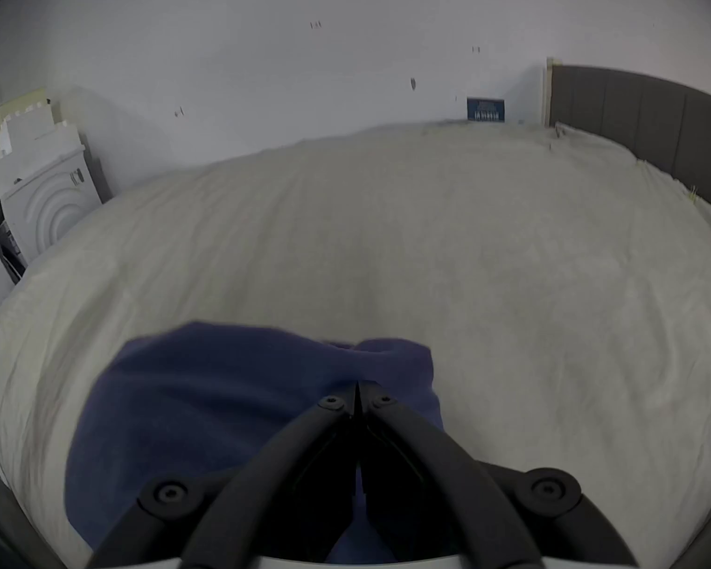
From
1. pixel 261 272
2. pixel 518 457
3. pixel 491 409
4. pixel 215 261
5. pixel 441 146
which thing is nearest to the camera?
pixel 518 457

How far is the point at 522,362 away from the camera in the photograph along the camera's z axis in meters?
0.151

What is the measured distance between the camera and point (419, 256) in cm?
24.5

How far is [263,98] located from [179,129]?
1.354 feet

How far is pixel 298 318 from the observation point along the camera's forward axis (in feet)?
0.679

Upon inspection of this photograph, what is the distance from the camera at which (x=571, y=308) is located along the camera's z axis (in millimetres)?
173

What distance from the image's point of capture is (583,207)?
0.278 m

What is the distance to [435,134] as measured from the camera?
0.669m

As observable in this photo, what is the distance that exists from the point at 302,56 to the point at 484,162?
796mm

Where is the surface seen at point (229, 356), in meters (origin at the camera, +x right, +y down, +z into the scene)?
(-0.077, 0.045, 0.149)

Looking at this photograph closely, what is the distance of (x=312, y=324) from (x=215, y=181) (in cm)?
58.1

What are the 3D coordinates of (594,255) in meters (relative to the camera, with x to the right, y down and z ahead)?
(0.260, -0.027, 0.210)

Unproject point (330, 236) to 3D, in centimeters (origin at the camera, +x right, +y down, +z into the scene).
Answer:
(-2.8, -5.3, 29.0)

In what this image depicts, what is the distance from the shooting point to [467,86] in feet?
2.569

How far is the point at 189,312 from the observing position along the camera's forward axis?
0.224 metres

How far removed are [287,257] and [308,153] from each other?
0.505 m

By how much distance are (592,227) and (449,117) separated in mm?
866

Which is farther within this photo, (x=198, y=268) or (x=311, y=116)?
(x=311, y=116)

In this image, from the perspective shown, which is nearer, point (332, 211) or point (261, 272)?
point (261, 272)

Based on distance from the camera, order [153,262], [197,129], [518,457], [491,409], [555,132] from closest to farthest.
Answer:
[518,457] → [491,409] → [153,262] → [555,132] → [197,129]

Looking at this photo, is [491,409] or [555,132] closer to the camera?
[491,409]

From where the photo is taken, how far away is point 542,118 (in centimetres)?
80.7

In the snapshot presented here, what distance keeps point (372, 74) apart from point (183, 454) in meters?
1.103
